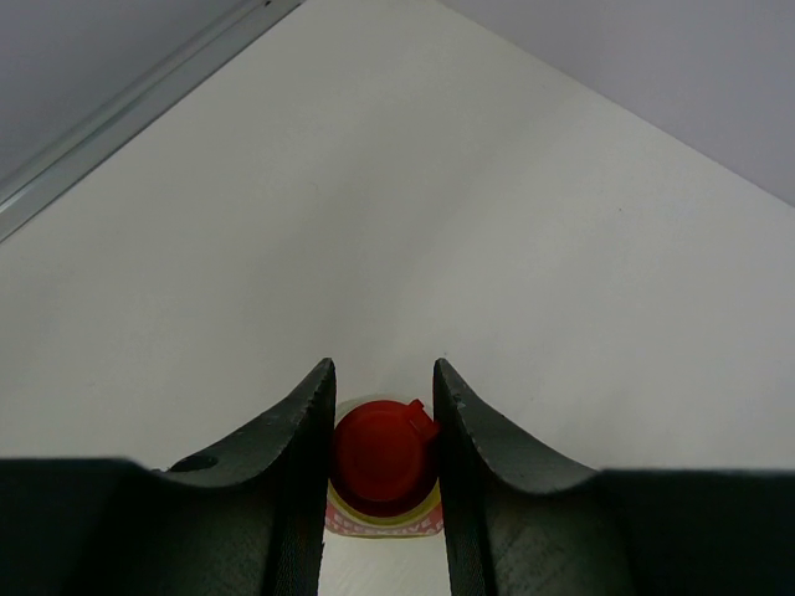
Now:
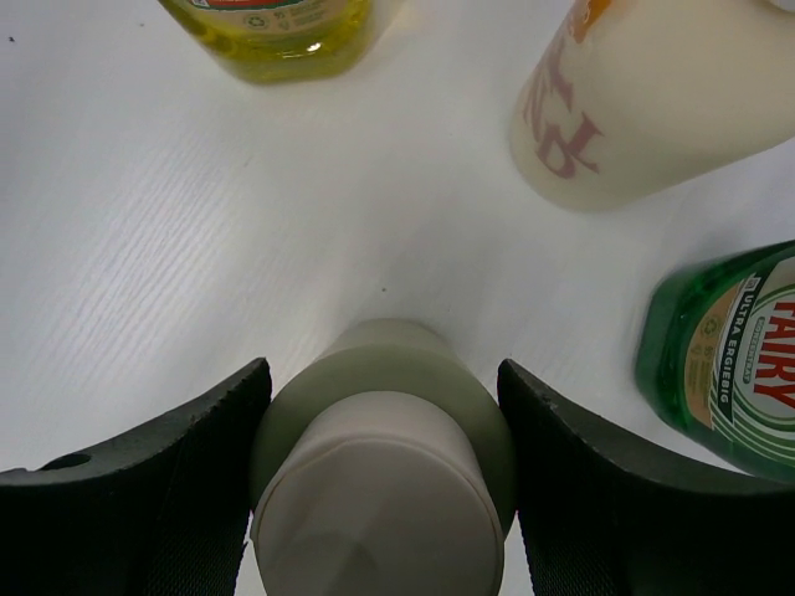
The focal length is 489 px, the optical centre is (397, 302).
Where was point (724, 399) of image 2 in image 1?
out of view
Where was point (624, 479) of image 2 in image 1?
on the gripper
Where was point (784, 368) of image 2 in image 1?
out of view
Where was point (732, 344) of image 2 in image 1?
out of view
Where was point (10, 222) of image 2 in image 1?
out of view
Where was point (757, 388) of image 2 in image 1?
out of view
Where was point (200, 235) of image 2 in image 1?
out of view
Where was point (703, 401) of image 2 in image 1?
out of view
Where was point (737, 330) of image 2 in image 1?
out of view
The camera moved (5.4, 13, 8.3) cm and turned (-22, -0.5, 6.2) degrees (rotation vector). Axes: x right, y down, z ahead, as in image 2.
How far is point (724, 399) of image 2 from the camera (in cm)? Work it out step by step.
Same point in image 1: out of view, so can't triangulate
Depth by eye ≈ 17.7 cm
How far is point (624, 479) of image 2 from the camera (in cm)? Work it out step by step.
Same point in image 1: it moves with the camera, so can't triangulate
Depth by eye ≈ 6.9 cm
